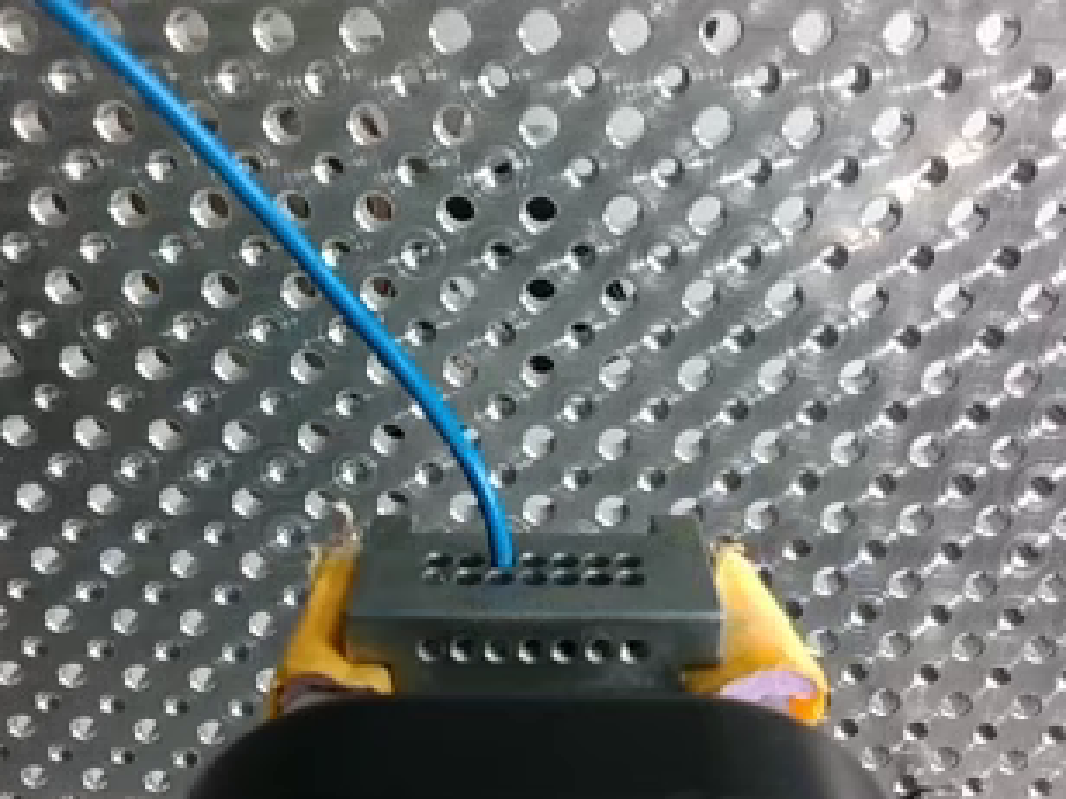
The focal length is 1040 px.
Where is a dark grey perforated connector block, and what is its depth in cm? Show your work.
Location: (590, 620)
Endpoints: (351, 607), (718, 607)
Size in pixels = 718 - 351 = 367 px
True size: about 3.9 cm
Depth = focal length * true size / size in pixels = 1040 * 3.9 / 367 = 11.1 cm
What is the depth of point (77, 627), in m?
0.31
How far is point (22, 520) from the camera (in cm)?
29.5
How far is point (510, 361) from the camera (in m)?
0.27
